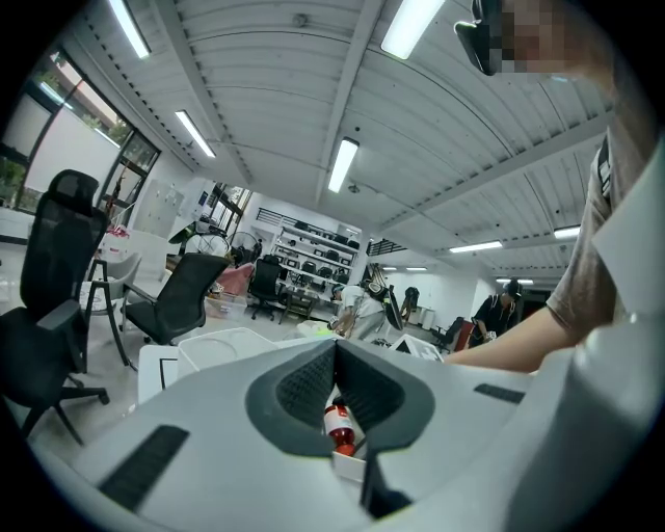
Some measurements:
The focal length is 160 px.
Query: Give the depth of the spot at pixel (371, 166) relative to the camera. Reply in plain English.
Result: The spot at pixel (371, 166) appears at a camera distance of 220 centimetres.
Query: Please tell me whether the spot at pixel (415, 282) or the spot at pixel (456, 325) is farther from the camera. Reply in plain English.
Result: Comparing the spot at pixel (456, 325) and the spot at pixel (415, 282), the more distant object is the spot at pixel (415, 282).
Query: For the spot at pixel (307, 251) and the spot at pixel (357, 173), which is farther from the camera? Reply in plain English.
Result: Between the spot at pixel (307, 251) and the spot at pixel (357, 173), the more distant from the lens is the spot at pixel (307, 251).
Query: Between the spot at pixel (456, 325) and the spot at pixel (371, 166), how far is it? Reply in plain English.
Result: The distance from the spot at pixel (371, 166) to the spot at pixel (456, 325) is 459 centimetres.
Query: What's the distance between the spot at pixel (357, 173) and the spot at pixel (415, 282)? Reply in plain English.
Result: The distance from the spot at pixel (357, 173) to the spot at pixel (415, 282) is 415 centimetres.
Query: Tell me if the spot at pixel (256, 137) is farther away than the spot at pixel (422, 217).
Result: no
